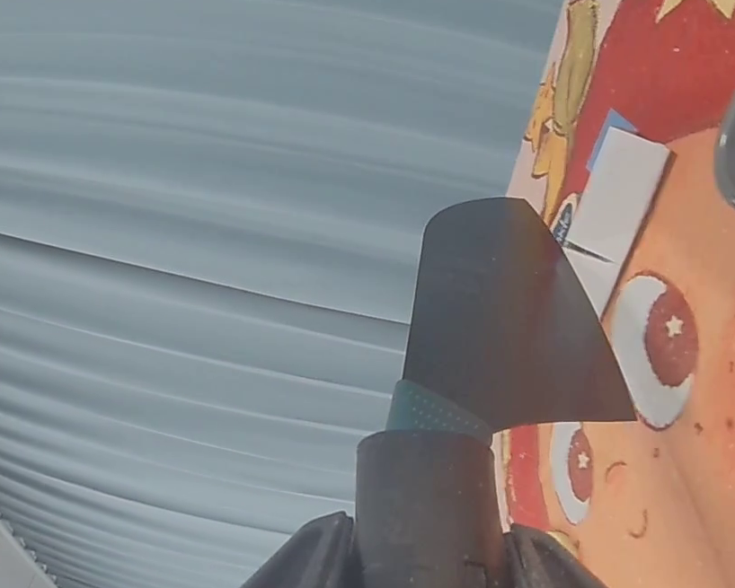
Find the distance between point (x=16, y=336) and the camera. Answer: 1.4 metres, roughly.
Kindly provide the distance between point (x=16, y=336) and point (x=405, y=83). Answer: 1.4 metres
Looking at this photo, what's the depth of point (x=39, y=564)? Answer: 2.7 metres or so.
